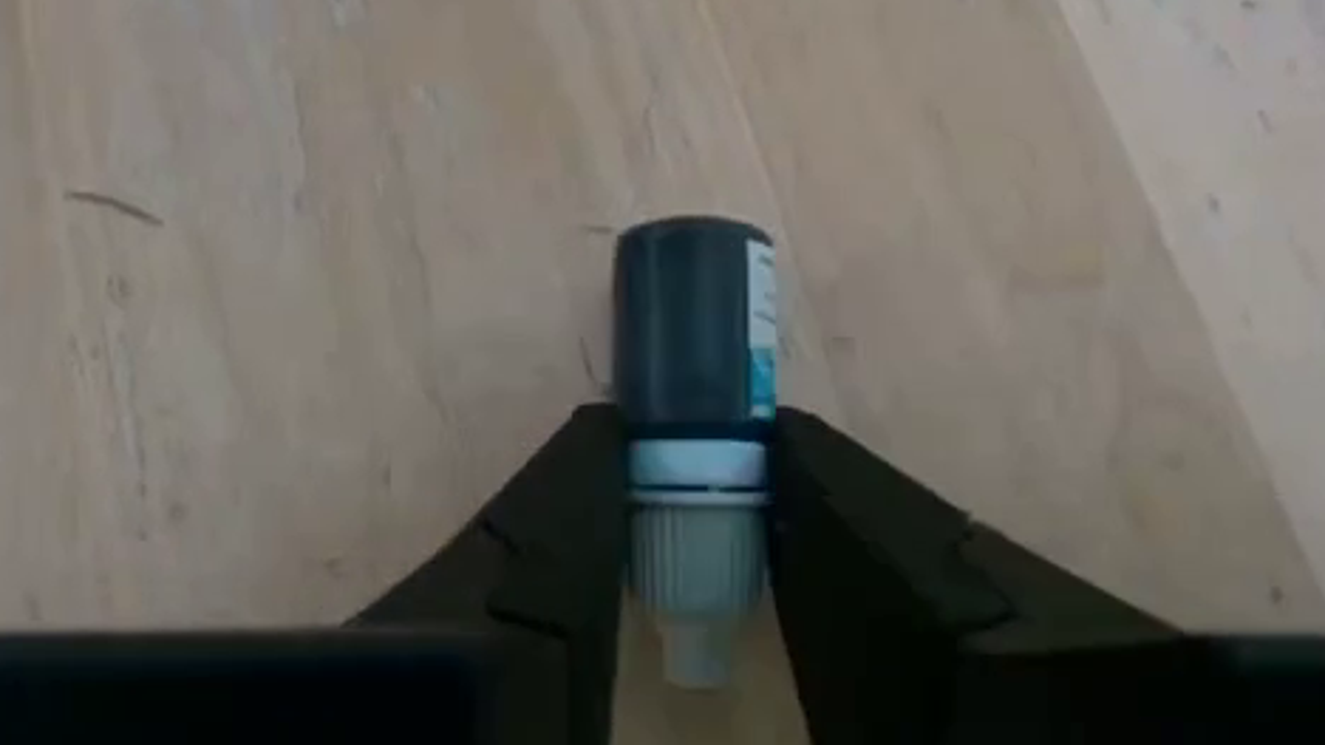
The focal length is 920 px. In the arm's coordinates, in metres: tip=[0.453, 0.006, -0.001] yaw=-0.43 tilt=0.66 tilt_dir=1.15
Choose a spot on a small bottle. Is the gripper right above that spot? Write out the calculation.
Small bottle: at (692, 383)
Where the gripper would land: (688, 441)
Error right in the picture ≈ -0.001 m
Error up in the picture ≈ 0.004 m
Picture right, in the arm's axes = (cos(yaw), sin(yaw)) = (cos(-0.43), sin(-0.43)) = (0.909, -0.417)
Picture up, in the arm's axes = (-sin(yaw), cos(yaw)) = (0.417, 0.909)
Move = error right * picture right + error up * picture up = -0.001 * (0.909, -0.417) + 0.004 * (0.417, 0.909) = (0.001, 0.004) m
New position = tip + move = (0.453, 0.006) + (0.001, 0.004) = (0.454, 0.010) m
Distance to move = sqrt(0.001^2 + 0.004^2) = 0.004 m
Lined up (within 0.02 m)? 0.004 < 0.02, so yes
